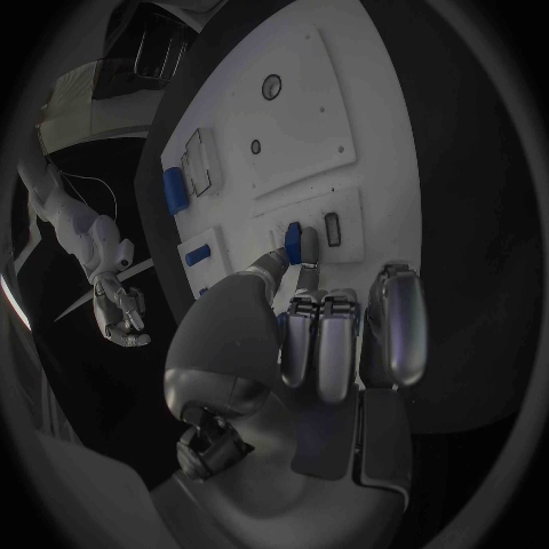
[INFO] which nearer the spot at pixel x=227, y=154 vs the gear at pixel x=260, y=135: Not visible
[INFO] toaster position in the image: No toaster in this image
[INFO] depth to the spot at pixel x=196, y=121 (cm): 16.9
[INFO] true distance the small blue peg at pixel x=293, y=240 to the spot at pixel x=213, y=229 (cm): 13.0
[INFO] line length the spot at pixel x=360, y=129 to the spot at pixel x=410, y=190 (cm): 5.4
